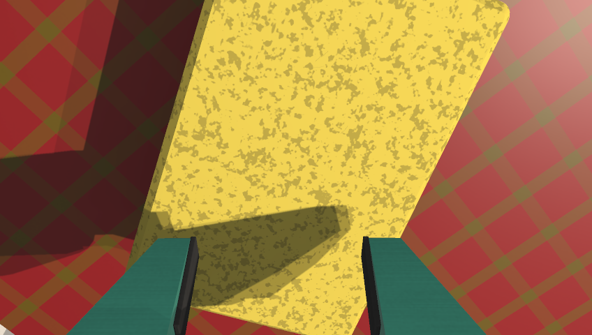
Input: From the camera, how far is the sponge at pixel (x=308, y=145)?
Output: about 13.4 centimetres
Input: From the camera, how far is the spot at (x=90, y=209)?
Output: about 17.9 centimetres
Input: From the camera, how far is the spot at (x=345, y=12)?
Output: about 12.2 centimetres
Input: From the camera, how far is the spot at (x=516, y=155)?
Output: about 18.2 centimetres
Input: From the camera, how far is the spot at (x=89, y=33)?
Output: about 15.8 centimetres
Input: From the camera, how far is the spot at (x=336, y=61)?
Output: about 12.7 centimetres
